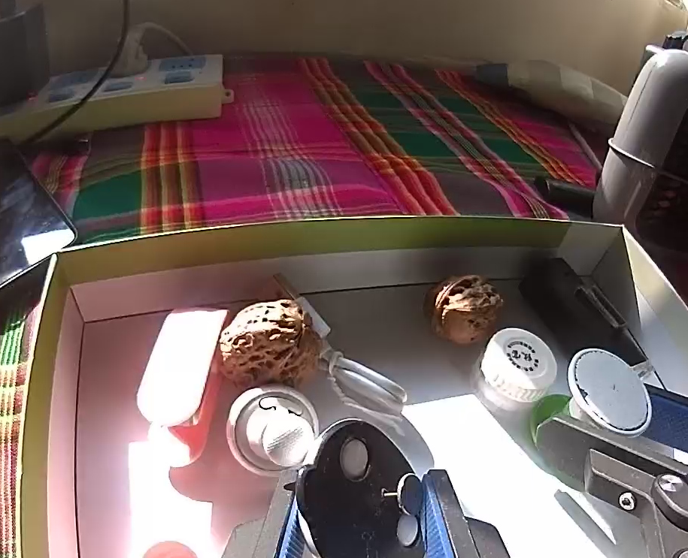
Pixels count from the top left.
Q: I'd like to know the distance between the small white-capped jar located at column 518, row 366 and the white tray located at column 63, row 456. Report lengths in centimeters.
A: 14.5
Q: Need depth of pixel column 497, row 134 from the camera. Report lengths in centimeters.
A: 34.9
Q: Report the depth value at the round white case located at column 270, row 430. Report lengths in centimeters.
A: 11.6
Q: Need to know how much deeper the small white-capped jar located at column 518, row 366 is than the white tray located at column 63, row 456. Report lengths in centimeters.
A: 3.8
Q: Is it the case that the smaller walnut located at column 465, row 310 is closer to the camera than the black oval disc located at column 360, row 517?
A: no
Q: Pixel column 371, row 288 — depth (centimeters)?
A: 18.4
Q: Would the power strip located at column 150, row 103 be more than 14 cm from the camera in this shot?
A: yes
